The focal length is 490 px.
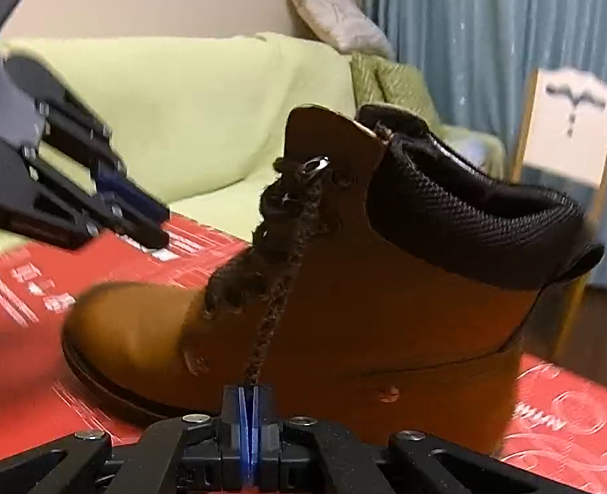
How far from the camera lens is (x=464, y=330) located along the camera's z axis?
0.597 feet

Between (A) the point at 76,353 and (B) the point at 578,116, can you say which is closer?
(A) the point at 76,353

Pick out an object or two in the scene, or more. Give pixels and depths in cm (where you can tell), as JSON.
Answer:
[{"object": "boot", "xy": [361, 289], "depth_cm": 18.2}, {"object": "lace", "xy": [264, 328]}]

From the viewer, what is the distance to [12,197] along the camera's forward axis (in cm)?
21.4

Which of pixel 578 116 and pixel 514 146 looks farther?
pixel 514 146

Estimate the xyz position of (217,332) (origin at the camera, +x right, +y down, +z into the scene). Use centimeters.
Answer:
(-4.0, 3.9, 22.3)

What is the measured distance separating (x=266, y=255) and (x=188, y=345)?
0.243 ft

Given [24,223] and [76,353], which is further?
[76,353]

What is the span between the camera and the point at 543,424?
0.298m

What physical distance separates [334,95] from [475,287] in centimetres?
176.1

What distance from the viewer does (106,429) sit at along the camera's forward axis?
26.2cm

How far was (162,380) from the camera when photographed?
24.9cm

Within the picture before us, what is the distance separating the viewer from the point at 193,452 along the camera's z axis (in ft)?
0.323

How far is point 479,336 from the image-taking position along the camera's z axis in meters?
0.184

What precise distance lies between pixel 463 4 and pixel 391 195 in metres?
2.353

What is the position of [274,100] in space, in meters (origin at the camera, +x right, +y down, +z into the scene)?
(-0.088, -0.482, 1.576)

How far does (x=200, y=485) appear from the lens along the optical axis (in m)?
0.098

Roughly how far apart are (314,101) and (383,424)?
1669 millimetres
